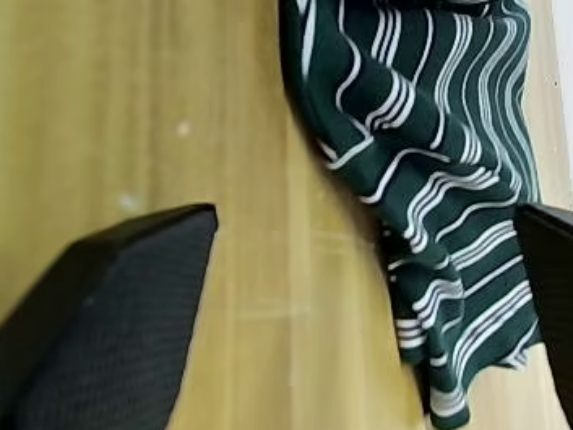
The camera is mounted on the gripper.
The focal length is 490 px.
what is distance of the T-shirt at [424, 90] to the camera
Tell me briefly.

Somewhere near 21.5 centimeters.

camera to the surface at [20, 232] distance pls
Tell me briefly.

Approximately 11.1 centimeters.

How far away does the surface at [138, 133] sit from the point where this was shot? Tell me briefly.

Roughly 13.3 centimeters.

